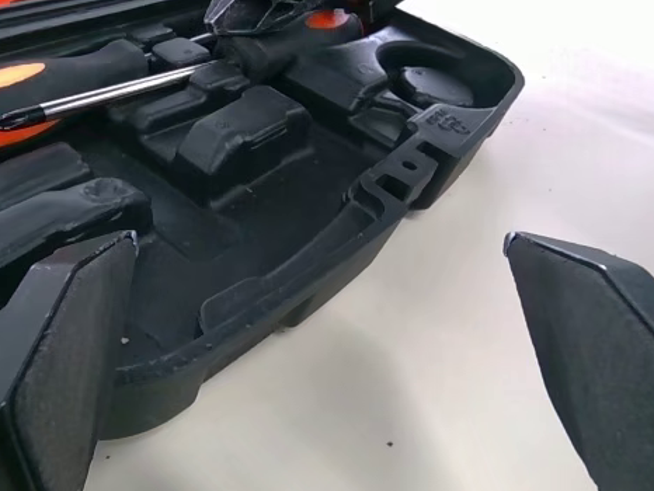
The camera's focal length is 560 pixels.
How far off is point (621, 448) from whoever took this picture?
About 3.0 in.
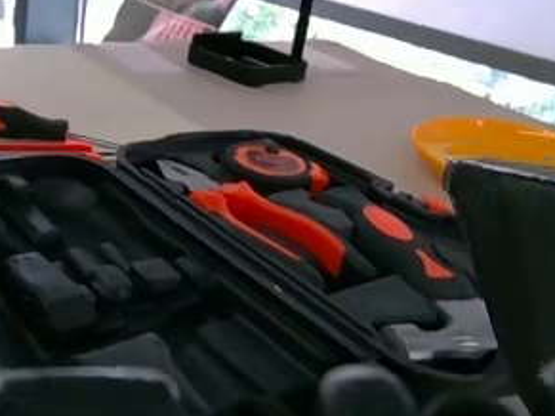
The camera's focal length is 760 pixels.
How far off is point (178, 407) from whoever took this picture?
About 1.9 in.
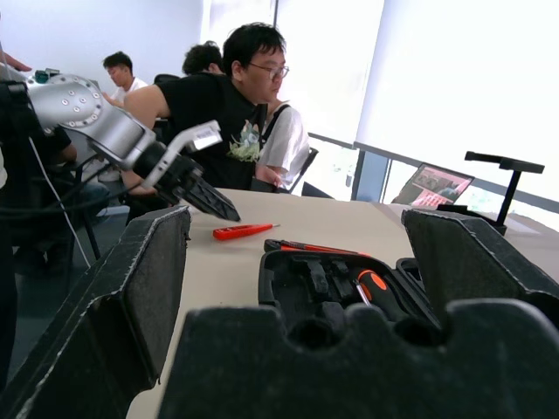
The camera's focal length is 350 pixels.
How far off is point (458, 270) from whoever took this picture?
About 3.0 in.
